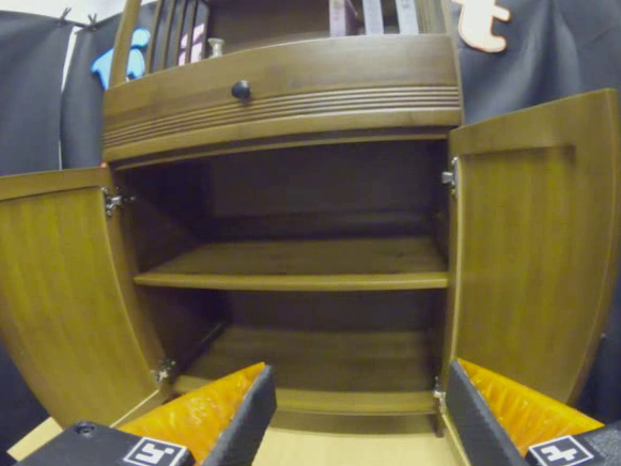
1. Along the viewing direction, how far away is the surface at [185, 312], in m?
0.700 m
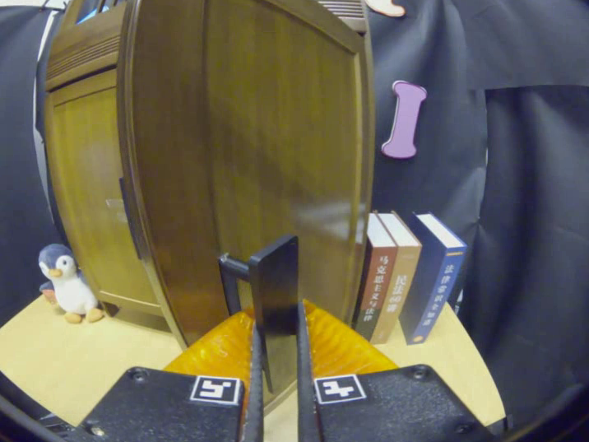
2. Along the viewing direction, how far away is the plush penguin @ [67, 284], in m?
0.443 m
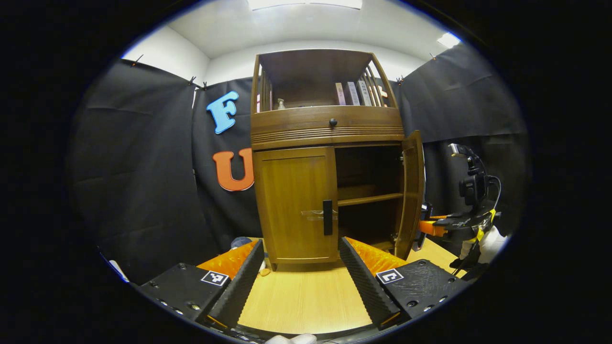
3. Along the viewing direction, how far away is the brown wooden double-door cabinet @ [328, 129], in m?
0.459 m
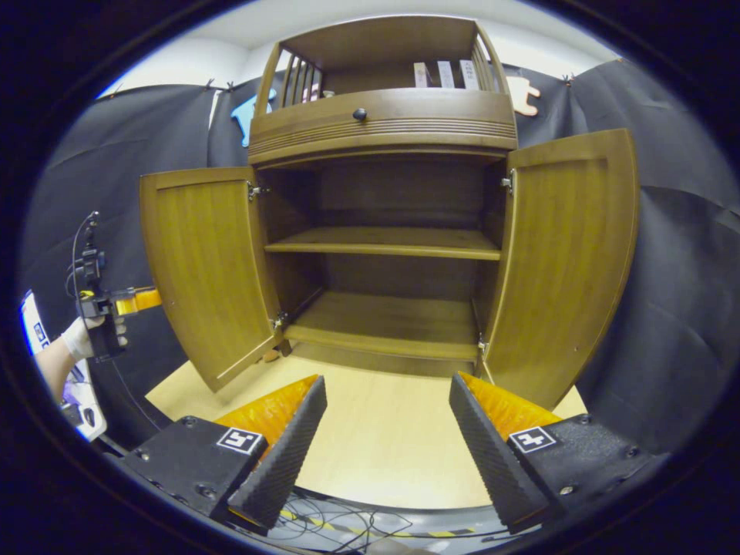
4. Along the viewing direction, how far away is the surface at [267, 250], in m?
0.548 m
